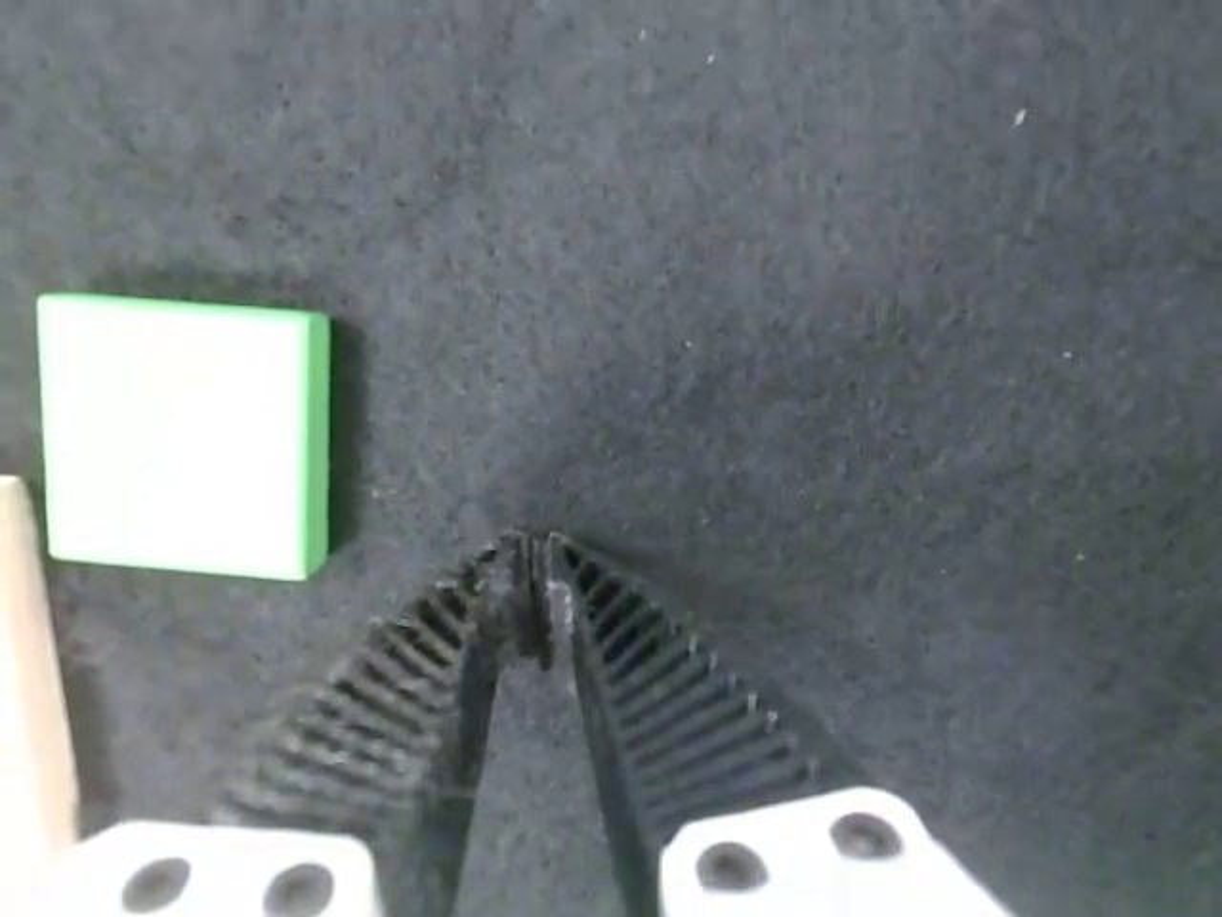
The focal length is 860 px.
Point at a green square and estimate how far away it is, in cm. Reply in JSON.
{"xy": [182, 436], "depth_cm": 11.4}
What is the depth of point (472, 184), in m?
0.12
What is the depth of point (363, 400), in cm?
12.2
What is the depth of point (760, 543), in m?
0.12
